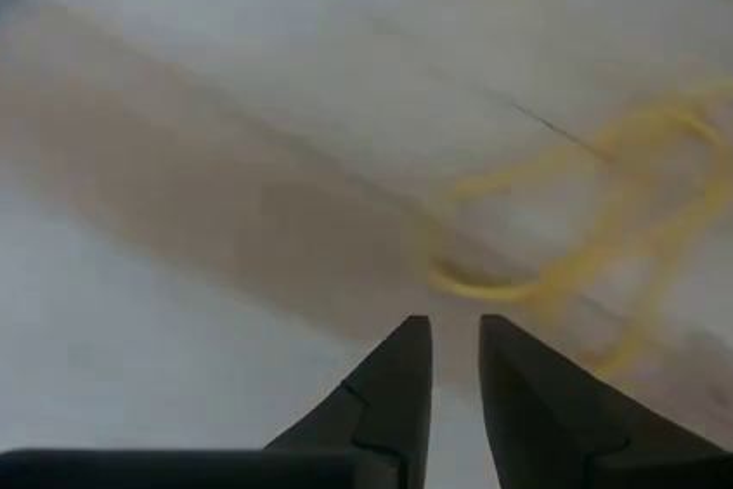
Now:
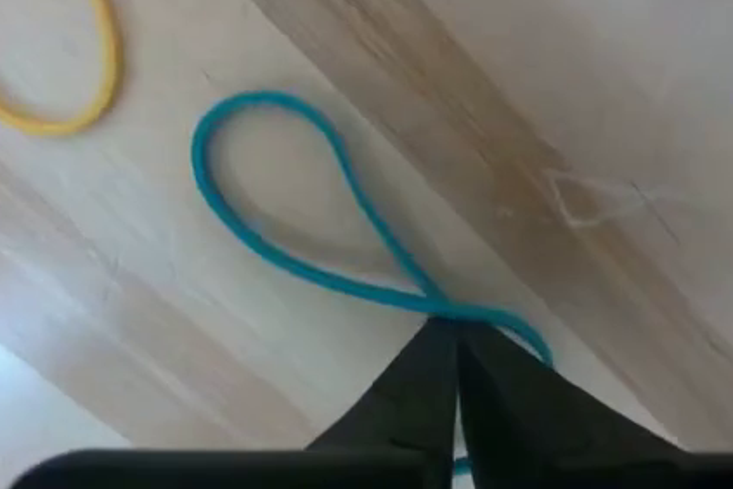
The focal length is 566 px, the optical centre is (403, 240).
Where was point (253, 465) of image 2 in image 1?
on the gripper
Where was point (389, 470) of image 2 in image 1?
on the gripper
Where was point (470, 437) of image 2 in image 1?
on the gripper
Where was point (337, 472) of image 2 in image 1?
on the gripper
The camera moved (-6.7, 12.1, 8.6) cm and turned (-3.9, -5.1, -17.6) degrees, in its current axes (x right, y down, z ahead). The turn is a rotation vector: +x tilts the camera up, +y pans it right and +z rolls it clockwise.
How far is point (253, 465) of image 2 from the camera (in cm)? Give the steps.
Same point in image 1: it moves with the camera, so can't triangulate
Depth by eye ≈ 3.5 cm
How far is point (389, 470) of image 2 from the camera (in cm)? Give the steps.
Same point in image 1: it moves with the camera, so can't triangulate
Depth by eye ≈ 3.5 cm
